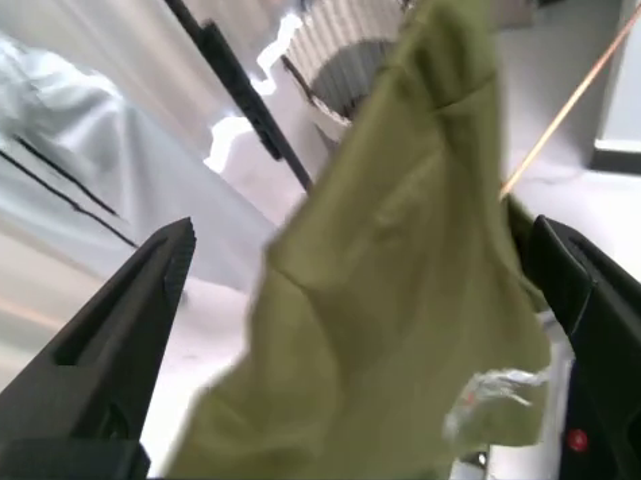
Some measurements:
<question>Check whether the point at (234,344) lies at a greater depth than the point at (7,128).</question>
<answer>Yep.</answer>
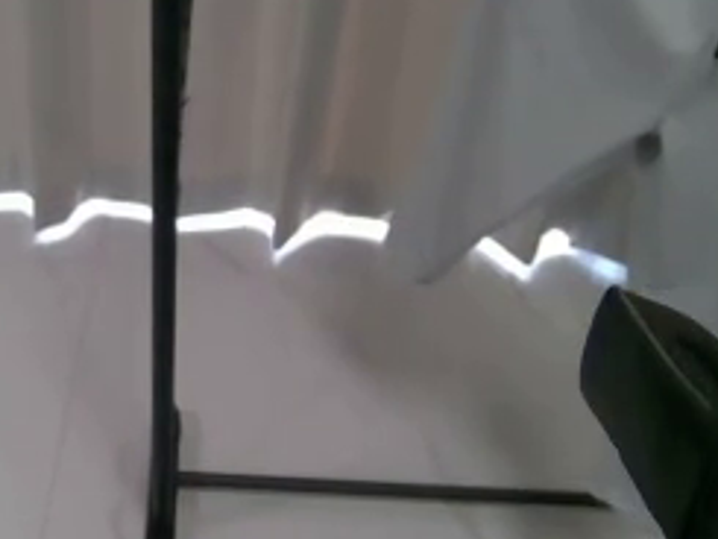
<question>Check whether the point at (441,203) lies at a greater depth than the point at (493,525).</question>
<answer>Nope.</answer>
